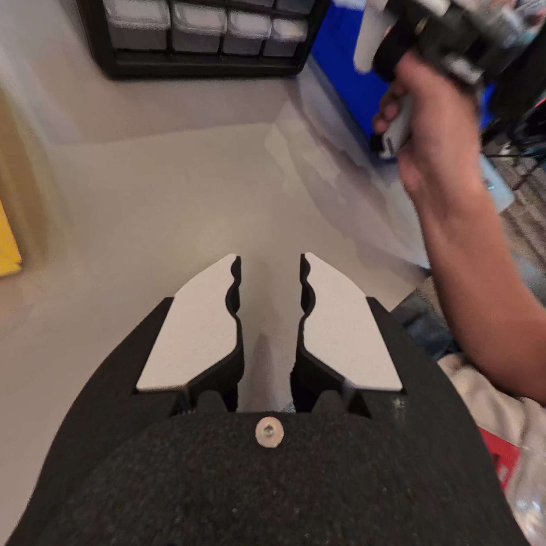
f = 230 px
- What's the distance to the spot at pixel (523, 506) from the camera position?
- The spot at pixel (523, 506) sits about 18.5 cm away.
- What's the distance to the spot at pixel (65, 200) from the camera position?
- The spot at pixel (65, 200) sits about 17.8 cm away.
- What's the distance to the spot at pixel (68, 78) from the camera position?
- The spot at pixel (68, 78) sits about 21.3 cm away.
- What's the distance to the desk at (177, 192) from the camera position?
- The desk at (177, 192) sits about 21.4 cm away.
